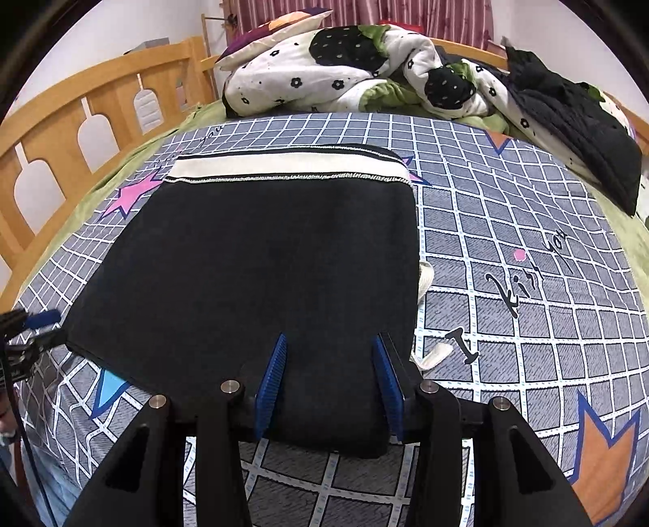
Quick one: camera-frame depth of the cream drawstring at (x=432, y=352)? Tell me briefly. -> It's roughly 6.0 inches from the lens.
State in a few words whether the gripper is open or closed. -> Open, jaws apart
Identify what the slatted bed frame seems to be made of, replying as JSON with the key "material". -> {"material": "wood"}
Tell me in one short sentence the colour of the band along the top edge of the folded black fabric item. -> The band is cream.
